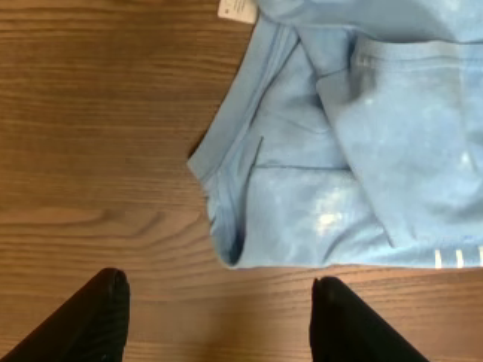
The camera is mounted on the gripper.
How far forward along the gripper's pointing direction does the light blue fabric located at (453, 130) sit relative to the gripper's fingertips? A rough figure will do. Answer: roughly 0.20 m
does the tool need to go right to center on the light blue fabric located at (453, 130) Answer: yes
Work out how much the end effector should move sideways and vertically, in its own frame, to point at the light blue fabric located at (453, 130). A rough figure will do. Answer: 0.15 m to the right and 0.07 m down
